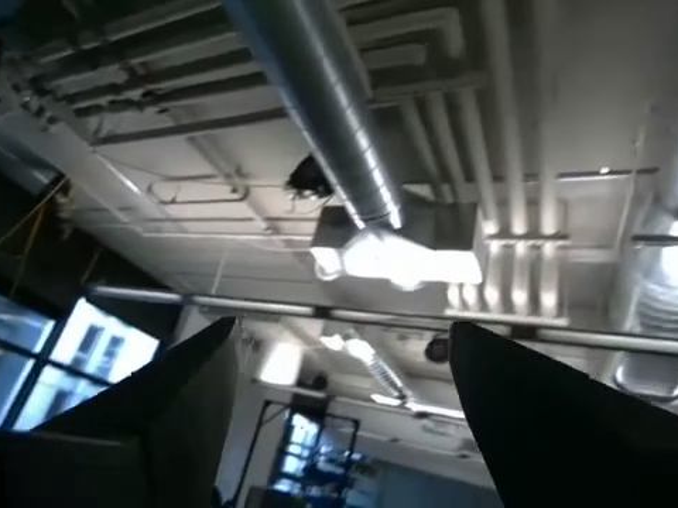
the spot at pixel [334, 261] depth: 277.4 cm
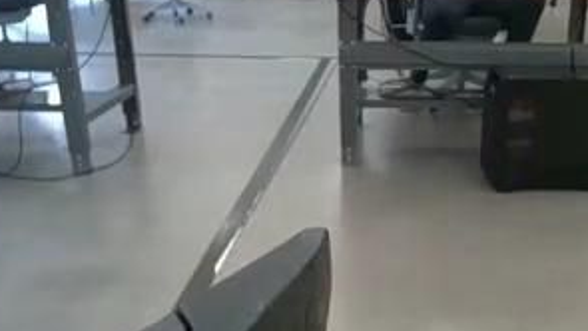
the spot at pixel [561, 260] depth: 199.5 cm
